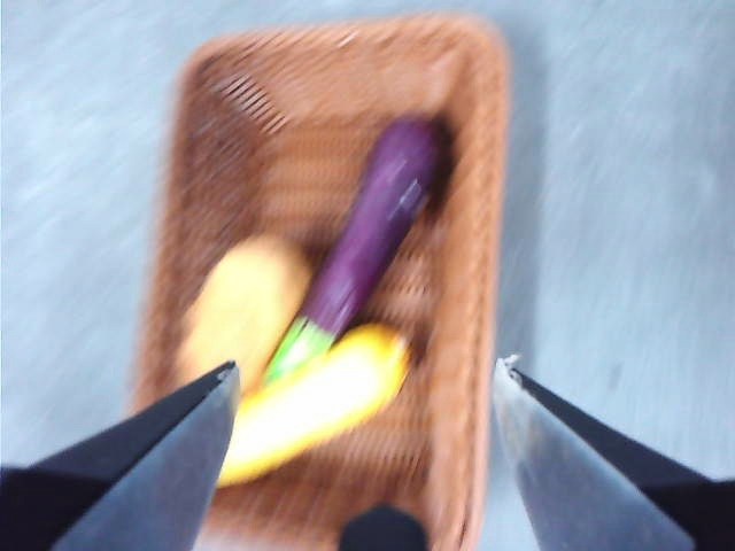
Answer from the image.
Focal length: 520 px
The purple eggplant located at (379, 224) is located 147 mm from the end effector's fingertips.
For a straight-on approach to the yellow corn cob located at (310, 402), shift the end effector 34 mm to the left and 89 mm down.
In the gripper's forward direction, the gap from the tips to the yellow corn cob located at (310, 402) measures 113 mm.
